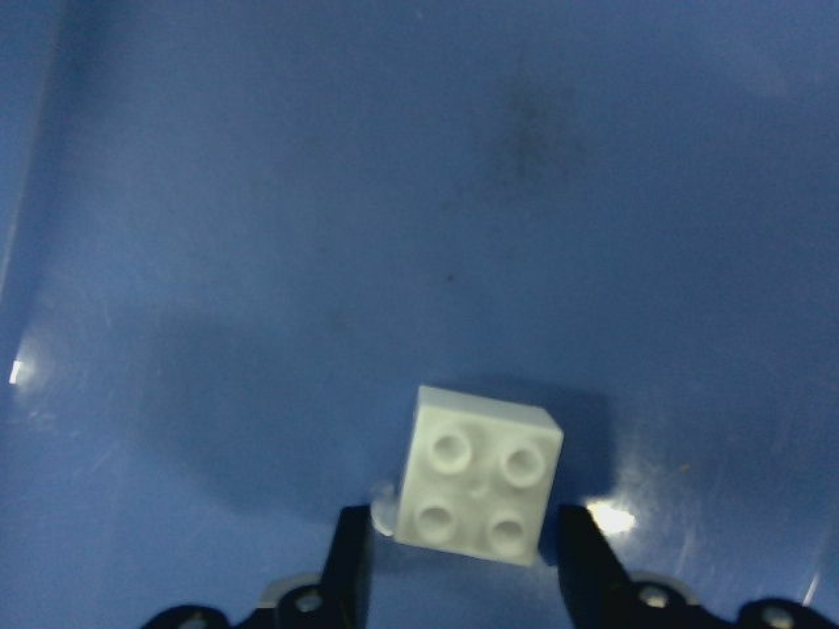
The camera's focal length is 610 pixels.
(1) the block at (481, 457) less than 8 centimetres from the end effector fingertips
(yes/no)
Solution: yes
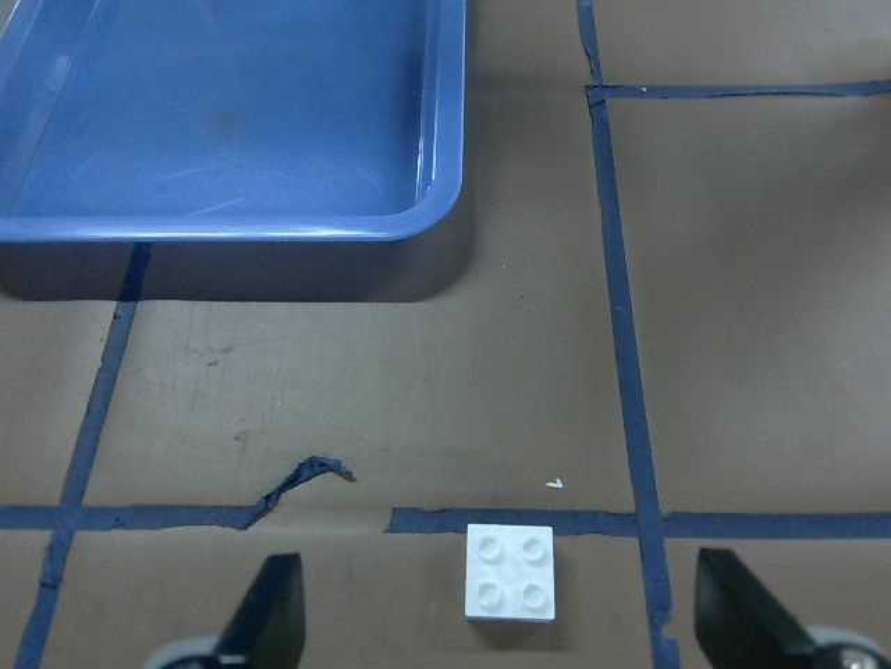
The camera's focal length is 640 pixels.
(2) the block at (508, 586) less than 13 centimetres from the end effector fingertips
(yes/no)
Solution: yes
